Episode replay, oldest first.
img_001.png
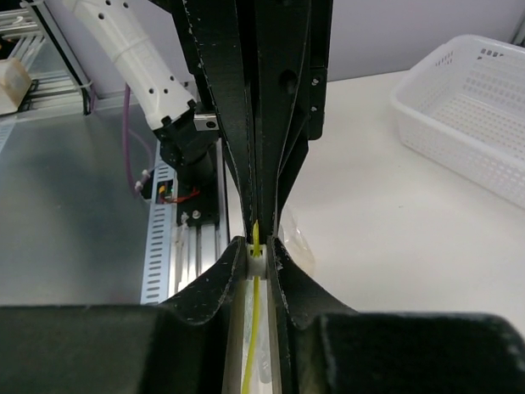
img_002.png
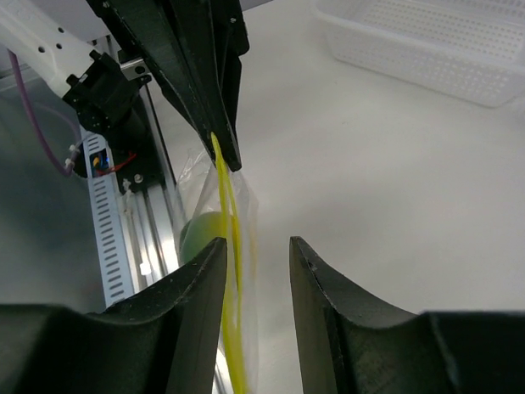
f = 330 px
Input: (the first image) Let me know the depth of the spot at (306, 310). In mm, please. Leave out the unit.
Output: 73
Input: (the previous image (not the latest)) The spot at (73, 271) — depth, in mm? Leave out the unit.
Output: 509
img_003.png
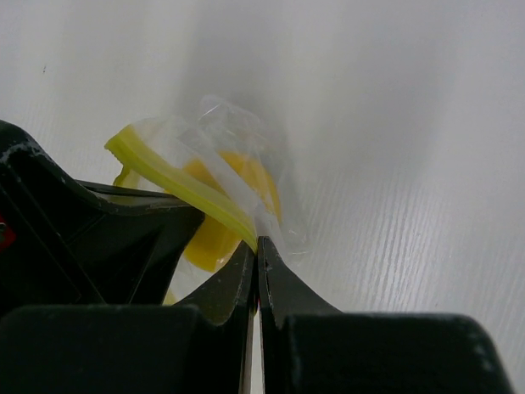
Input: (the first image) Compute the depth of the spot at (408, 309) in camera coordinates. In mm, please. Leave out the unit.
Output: 424
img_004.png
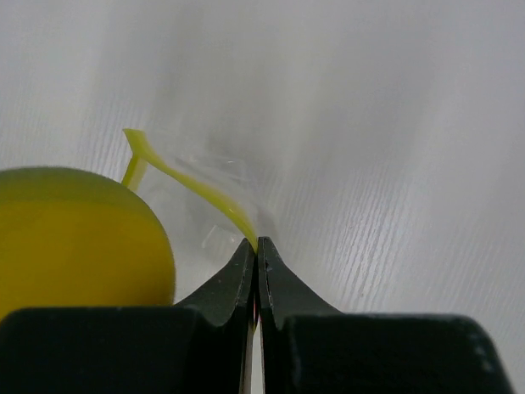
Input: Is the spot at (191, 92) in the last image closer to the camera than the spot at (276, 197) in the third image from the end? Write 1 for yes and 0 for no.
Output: 1
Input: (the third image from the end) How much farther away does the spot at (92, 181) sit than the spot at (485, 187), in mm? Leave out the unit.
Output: 95
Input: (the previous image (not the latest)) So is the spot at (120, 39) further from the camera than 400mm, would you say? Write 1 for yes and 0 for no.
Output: 0
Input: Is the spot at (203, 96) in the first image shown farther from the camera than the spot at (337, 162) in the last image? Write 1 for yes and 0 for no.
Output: 0
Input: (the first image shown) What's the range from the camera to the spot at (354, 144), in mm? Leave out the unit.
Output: 611
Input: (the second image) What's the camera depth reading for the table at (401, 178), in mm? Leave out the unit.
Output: 454
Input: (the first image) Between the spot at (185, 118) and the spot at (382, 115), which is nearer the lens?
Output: spot at (185, 118)
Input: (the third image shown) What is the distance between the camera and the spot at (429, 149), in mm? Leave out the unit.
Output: 221
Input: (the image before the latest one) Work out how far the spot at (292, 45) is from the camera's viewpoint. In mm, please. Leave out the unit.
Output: 232
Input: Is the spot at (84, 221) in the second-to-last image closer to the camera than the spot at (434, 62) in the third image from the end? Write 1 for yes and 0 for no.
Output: 1
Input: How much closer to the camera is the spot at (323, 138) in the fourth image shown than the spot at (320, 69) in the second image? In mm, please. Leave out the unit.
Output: 338
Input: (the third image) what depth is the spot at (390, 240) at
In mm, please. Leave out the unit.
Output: 226
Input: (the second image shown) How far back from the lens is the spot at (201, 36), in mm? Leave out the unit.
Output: 149
